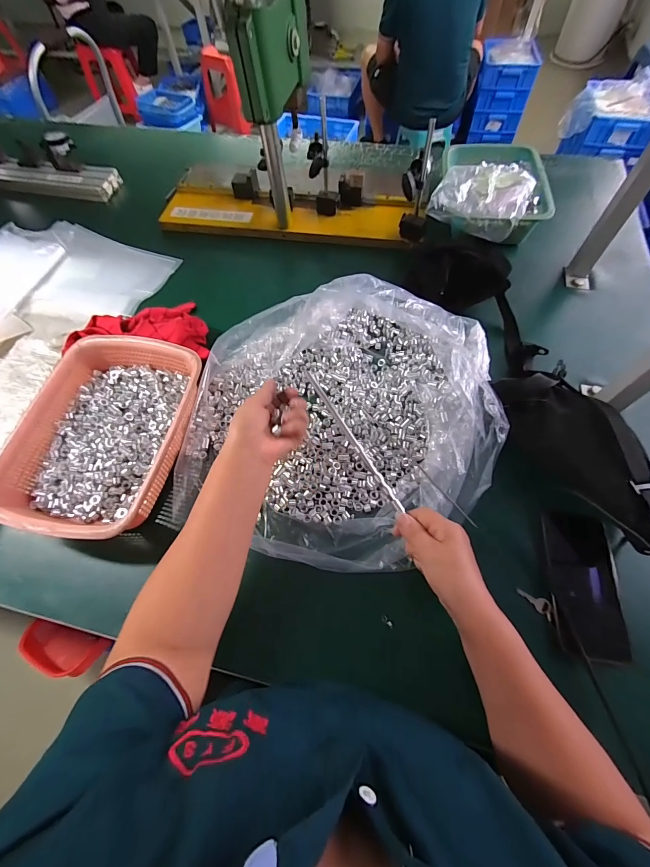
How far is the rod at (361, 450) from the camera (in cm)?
42.0
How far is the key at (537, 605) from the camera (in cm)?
41.6
